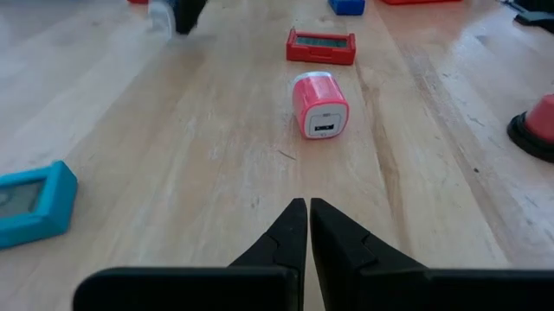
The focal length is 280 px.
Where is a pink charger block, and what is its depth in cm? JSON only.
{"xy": [322, 109], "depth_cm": 16.4}
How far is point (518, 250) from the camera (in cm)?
12.9
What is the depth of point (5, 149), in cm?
17.0
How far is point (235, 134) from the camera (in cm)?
18.4
